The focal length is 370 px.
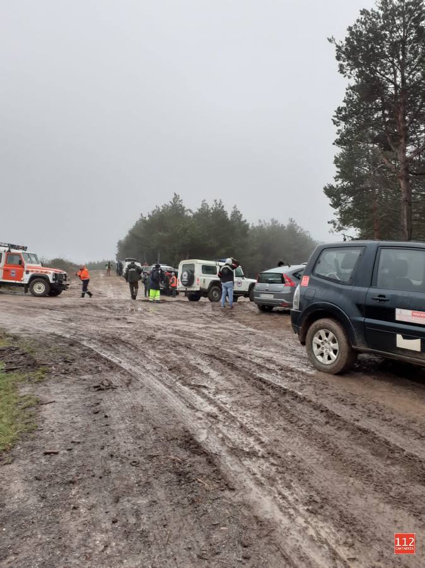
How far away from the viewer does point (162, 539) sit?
78.5 inches

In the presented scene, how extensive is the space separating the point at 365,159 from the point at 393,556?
21.5m

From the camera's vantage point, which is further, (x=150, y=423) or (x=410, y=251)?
(x=410, y=251)

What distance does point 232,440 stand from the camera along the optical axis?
315cm

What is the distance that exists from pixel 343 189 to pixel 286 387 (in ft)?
63.7

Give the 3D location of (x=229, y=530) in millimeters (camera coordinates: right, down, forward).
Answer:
(93, 1370, 2062)

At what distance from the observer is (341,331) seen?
5039mm

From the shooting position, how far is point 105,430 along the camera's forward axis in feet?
10.8

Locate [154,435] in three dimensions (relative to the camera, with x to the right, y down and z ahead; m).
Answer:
(-0.51, 1.31, 3.22)

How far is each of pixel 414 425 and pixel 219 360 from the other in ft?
9.92

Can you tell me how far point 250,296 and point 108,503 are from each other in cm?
1570

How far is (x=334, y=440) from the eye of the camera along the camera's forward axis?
10.6 ft

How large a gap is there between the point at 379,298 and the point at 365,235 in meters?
23.2

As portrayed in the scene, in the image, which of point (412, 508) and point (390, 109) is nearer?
point (412, 508)

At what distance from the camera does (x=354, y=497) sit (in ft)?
7.97

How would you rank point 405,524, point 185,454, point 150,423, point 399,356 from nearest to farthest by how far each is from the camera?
point 405,524
point 185,454
point 150,423
point 399,356

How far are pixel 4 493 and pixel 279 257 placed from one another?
74.8 meters

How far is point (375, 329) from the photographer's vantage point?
462 cm

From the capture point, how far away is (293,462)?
9.34 ft

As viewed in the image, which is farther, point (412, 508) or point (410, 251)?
point (410, 251)

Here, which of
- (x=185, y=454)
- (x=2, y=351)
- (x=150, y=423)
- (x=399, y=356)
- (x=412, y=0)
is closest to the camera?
(x=185, y=454)

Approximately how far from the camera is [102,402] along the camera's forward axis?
3.97m

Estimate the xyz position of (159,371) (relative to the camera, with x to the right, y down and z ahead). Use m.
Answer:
(-0.75, 1.24, 5.27)
